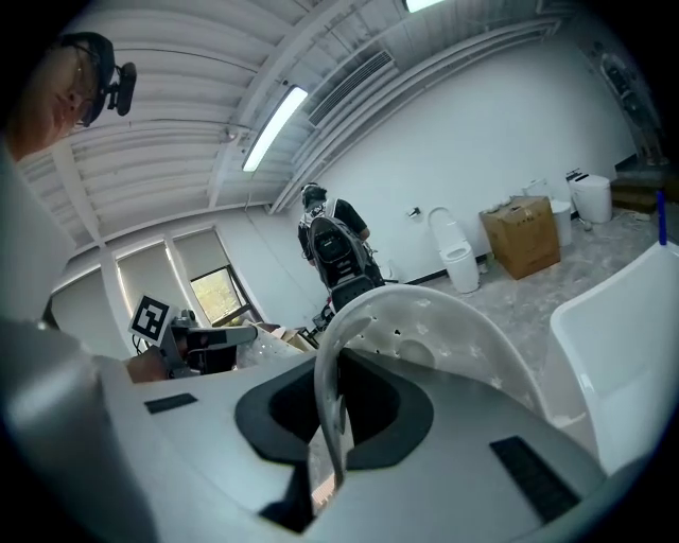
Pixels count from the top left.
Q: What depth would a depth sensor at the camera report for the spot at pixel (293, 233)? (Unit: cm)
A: ~336 cm
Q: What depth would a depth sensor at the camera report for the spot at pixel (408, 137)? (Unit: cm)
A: ~172 cm
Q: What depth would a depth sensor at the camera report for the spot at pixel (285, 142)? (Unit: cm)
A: ~195 cm
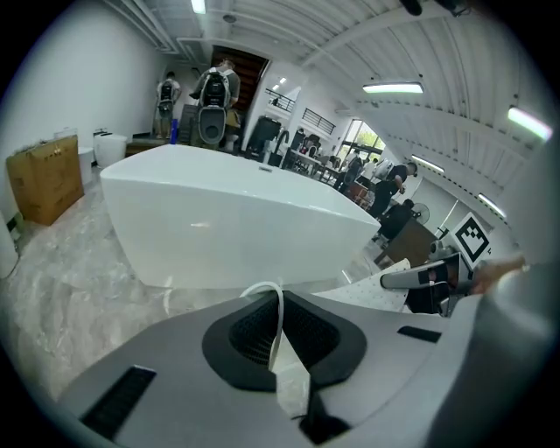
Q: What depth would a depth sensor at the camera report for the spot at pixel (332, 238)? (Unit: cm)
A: ~66 cm
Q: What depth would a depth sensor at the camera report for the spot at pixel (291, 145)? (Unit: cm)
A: ~294 cm
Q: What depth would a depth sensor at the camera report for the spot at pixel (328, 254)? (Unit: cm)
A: ~75 cm
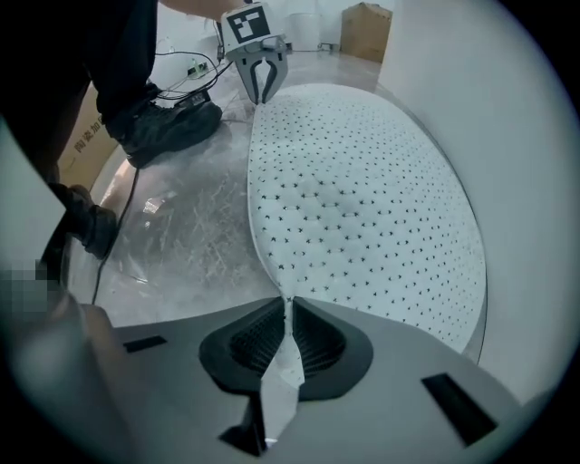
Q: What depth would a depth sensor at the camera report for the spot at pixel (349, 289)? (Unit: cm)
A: ~12 cm
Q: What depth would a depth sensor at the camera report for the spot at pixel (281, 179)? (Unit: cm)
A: ~16 cm
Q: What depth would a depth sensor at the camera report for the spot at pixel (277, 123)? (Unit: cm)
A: ~20 cm
